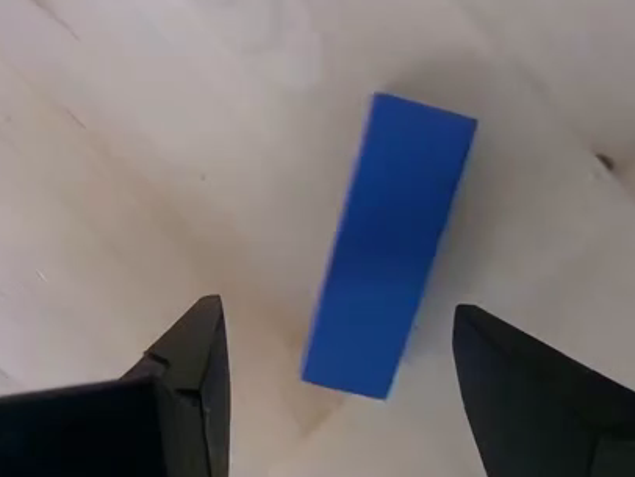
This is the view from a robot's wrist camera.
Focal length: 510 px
The real width of the blue bar block near (391, 246) is roughly 24 millimeters.
The actual length of the blue bar block near (391, 246) is close to 72 millimeters.
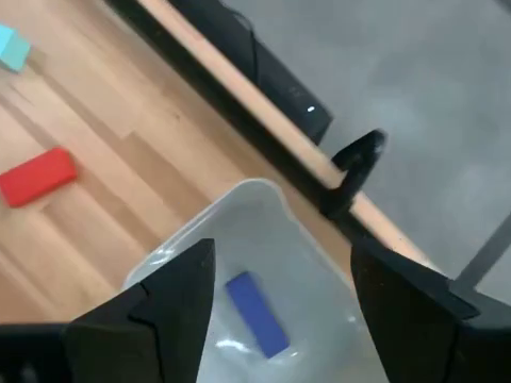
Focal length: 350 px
The real width of the purple block near (257, 312) is roughly 27 millimeters.
The actual length of the purple block near (257, 312) is close to 78 millimeters.
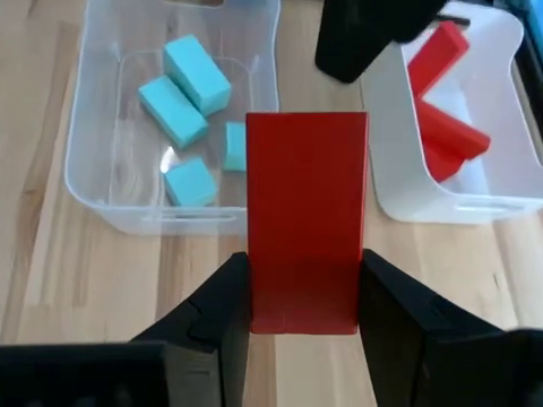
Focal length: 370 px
The real width of the red bar block near (306, 221) is roughly 30 millimeters.
The actual length of the red bar block near (306, 221) is close to 58 millimeters.
